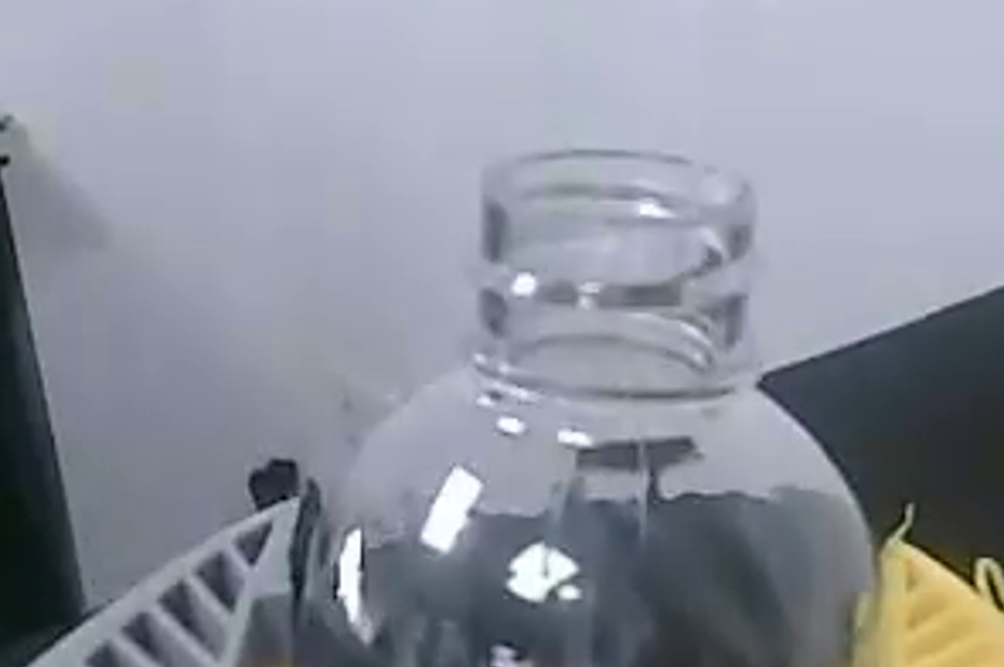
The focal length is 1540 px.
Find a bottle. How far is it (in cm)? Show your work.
Position in the image: (587, 563)
Edge pixels: (297, 619), (872, 619)
Span in the image = 872 - 297 = 575 px
Physical span ≈ 4.6 cm
Depth = focal length × physical span / span in the image = 1540 × 4.6 / 575 = 12.3 cm
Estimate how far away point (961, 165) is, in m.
0.822
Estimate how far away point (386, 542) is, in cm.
12.4
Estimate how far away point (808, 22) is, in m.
0.877
